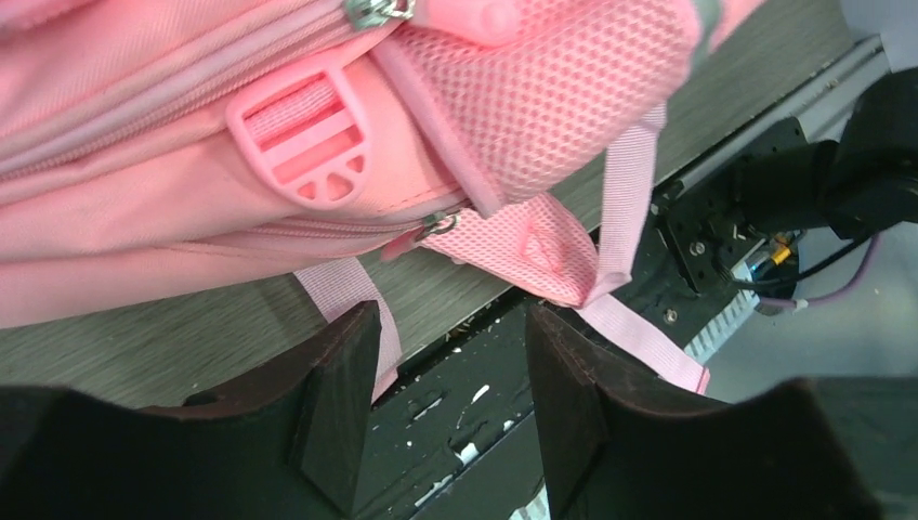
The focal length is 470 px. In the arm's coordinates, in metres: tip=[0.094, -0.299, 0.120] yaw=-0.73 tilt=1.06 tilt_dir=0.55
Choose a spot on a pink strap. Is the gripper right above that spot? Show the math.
Pink strap: pixel (339, 286)
Going straight down, the gripper lands at: (358, 317)
Offset right in the picture ~ -0.012 m
Offset up in the picture ~ 0.015 m
Picture right, in the arm's axes = (cos(yaw), sin(yaw)) = (cos(-0.73), sin(-0.73)) = (0.745, -0.667)
Picture up, in the arm's axes = (-sin(yaw), cos(yaw)) = (0.667, 0.745)
Move = offset right * picture right + offset up * picture up = -0.012 * (0.745, -0.667) + 0.015 * (0.667, 0.745) = (0.001, 0.019) m
Target = tip + move = (0.094, -0.299) + (0.001, 0.019) = (0.095, -0.280) m
Distance to move = sqrt(0.001**2 + 0.019**2) = 0.019 m
Lined up (within 0.02 m)? 0.019 < 0.02, so yes
